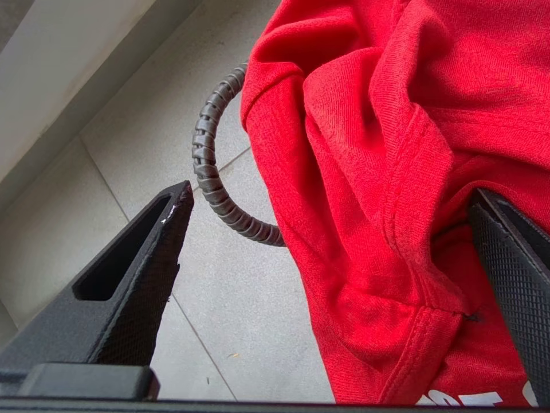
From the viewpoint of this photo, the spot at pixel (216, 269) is 75 centimeters away.
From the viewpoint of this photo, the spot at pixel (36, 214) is 94 centimeters away.
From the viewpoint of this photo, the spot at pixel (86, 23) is 55 centimeters away.
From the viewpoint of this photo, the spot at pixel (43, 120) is 71 centimeters away.
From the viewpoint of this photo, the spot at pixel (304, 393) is 73 centimeters away.
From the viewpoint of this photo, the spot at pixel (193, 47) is 66 centimeters away.
